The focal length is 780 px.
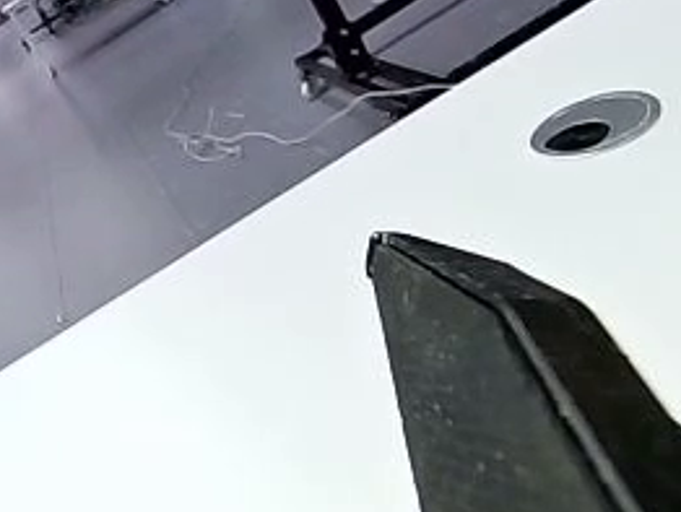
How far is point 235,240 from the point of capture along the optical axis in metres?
0.508

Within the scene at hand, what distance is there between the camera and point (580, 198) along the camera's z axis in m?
0.392

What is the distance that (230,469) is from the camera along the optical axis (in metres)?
0.343

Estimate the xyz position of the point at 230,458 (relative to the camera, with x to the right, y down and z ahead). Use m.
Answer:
(-0.048, 0.088, 0.348)

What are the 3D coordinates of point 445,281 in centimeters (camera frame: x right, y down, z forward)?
(1.0, 0.2, 8.4)

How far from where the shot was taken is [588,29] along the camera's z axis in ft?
1.719

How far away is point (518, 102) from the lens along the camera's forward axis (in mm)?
489

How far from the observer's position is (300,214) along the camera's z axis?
19.67 inches

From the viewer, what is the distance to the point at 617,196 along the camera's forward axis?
1.253ft

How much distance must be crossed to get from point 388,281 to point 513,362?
0.030 meters

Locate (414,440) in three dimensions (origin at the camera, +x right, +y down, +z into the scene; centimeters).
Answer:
(0.8, 2.1, 9.5)

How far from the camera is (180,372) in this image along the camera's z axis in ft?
1.364

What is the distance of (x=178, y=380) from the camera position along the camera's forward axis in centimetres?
41.0
